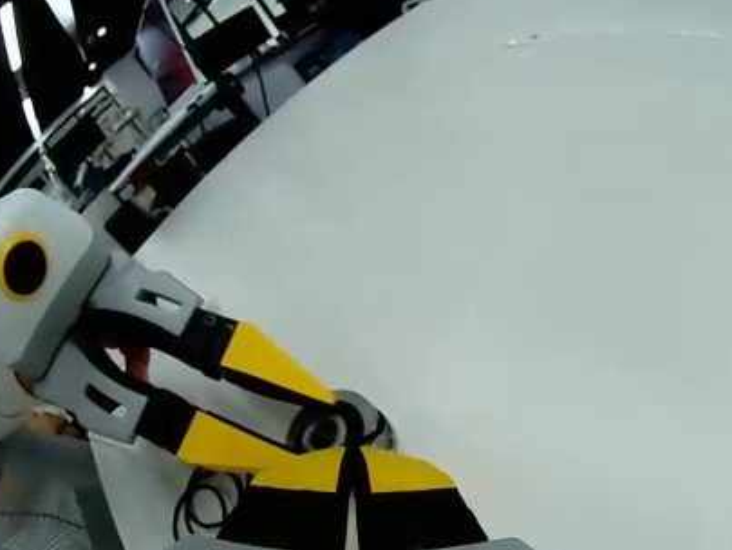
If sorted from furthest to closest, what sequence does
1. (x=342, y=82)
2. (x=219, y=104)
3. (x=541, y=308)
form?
(x=219, y=104) → (x=342, y=82) → (x=541, y=308)

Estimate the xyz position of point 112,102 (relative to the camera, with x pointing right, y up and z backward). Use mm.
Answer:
(-3663, 2478, -4237)

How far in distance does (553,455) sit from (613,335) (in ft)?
0.168

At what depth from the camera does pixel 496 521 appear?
10.3cm

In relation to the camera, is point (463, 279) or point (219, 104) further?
point (219, 104)

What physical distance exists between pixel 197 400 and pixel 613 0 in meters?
0.660

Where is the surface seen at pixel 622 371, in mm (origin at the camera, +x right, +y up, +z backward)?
(94, -36, -114)

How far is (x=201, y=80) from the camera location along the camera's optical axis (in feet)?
1.857

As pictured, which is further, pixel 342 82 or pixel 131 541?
pixel 342 82

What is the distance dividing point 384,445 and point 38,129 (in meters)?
6.152

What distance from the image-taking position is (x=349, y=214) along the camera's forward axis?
275mm

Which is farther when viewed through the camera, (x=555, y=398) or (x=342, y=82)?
(x=342, y=82)

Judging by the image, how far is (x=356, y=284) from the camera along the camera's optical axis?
21.9 cm

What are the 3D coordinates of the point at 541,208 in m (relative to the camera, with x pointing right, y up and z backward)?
(0.094, 0.034, -0.187)

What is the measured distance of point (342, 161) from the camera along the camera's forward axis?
34.6cm

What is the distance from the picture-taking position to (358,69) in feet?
1.940

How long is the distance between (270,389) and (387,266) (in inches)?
3.99

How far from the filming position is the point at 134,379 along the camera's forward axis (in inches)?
5.65

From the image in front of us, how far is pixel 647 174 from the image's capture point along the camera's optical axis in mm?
161

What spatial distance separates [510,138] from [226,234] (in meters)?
0.279

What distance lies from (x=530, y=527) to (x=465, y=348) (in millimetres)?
80

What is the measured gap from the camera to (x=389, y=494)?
7.8 cm

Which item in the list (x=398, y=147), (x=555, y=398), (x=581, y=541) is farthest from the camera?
(x=398, y=147)
